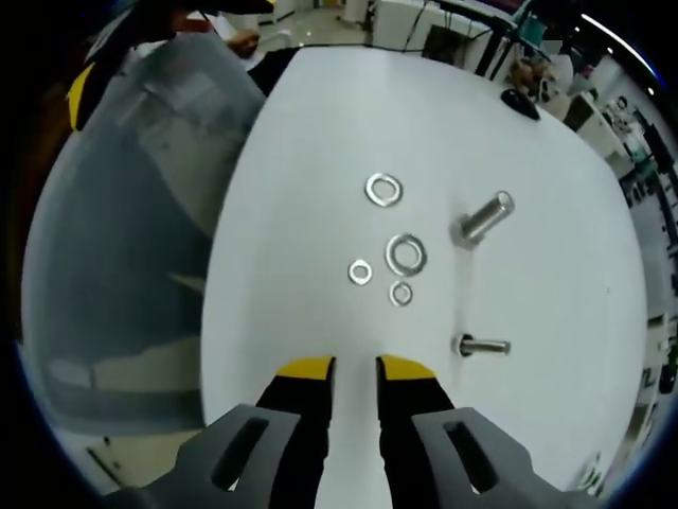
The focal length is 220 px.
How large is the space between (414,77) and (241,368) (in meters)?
0.45

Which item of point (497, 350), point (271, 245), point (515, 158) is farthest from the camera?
point (515, 158)

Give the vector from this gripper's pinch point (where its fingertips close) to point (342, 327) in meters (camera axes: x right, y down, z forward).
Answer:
(-0.007, -0.011, 0.036)

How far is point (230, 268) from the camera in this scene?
6.75 inches

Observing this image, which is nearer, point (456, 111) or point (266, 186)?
point (266, 186)

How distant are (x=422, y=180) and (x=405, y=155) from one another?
35 mm

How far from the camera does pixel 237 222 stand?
18.4 cm

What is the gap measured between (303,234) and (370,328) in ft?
0.30

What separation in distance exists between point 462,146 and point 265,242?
0.803ft

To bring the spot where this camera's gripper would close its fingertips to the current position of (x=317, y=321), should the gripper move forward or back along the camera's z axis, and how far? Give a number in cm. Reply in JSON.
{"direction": "forward", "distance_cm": 3.7}

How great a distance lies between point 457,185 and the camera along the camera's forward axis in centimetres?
20.3

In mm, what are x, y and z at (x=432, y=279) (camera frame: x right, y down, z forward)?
(70, 17, 175)

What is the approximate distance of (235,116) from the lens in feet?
0.72

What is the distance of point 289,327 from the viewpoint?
16.0 cm

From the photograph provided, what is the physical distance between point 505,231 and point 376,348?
175 mm

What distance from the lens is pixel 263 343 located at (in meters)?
0.16

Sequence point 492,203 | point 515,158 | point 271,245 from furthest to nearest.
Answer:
point 515,158
point 271,245
point 492,203

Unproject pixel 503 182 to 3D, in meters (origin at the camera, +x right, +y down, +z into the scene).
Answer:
(0.188, -0.091, 0.211)

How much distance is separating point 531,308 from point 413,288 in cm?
13.9

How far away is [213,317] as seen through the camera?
15.9cm

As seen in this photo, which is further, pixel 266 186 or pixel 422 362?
pixel 266 186

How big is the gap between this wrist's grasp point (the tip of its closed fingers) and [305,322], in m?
0.05

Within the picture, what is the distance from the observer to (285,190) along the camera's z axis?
0.637 ft

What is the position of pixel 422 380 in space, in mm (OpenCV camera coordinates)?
(31, 49, 78)

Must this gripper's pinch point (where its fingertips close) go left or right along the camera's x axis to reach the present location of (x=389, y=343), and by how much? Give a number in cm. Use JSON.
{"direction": "right", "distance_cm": 2.8}

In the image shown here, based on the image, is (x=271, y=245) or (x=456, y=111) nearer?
(x=271, y=245)

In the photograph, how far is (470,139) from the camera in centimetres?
22.8
